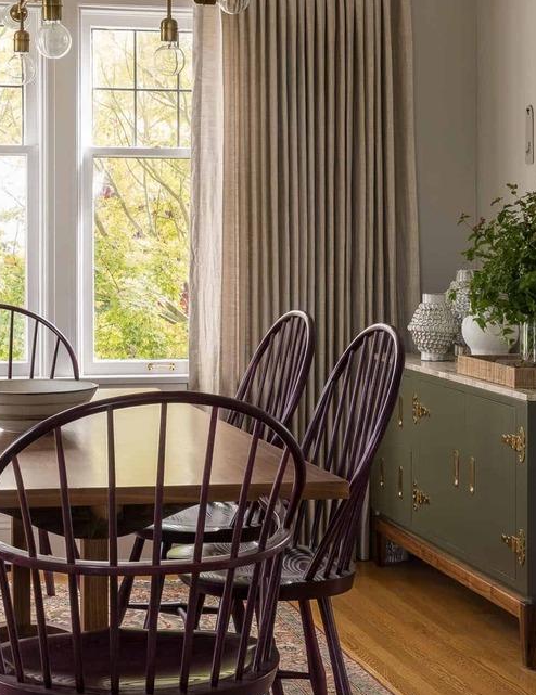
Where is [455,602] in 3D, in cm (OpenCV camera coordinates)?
(68, 93, 449)

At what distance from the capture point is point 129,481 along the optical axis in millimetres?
2275

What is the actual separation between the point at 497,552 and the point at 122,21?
2.66 metres

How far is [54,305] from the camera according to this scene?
4.99 m

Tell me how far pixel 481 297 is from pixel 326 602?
1501 millimetres

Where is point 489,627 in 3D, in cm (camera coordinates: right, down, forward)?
(75, 95, 417)

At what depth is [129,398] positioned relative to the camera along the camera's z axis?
6.34 feet

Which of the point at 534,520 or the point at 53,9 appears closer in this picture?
the point at 53,9

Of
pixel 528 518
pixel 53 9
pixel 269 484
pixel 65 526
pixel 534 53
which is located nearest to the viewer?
pixel 65 526

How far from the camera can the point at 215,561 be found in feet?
6.47

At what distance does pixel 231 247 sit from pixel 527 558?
188 cm

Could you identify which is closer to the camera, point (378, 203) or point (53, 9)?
point (53, 9)

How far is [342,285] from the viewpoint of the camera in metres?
5.09

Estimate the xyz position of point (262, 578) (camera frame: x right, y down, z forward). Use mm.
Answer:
(-12, 461, 2427)

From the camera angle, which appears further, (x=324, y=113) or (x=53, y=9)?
(x=324, y=113)

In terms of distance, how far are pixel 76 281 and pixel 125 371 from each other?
433mm

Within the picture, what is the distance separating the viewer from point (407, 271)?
17.0 feet

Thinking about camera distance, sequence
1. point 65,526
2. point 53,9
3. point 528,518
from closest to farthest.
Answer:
point 65,526, point 53,9, point 528,518

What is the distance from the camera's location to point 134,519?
8.10ft

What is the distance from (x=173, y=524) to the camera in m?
3.29

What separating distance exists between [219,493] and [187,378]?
2.86m

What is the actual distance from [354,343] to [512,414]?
967 mm

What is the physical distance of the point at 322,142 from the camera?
16.5ft
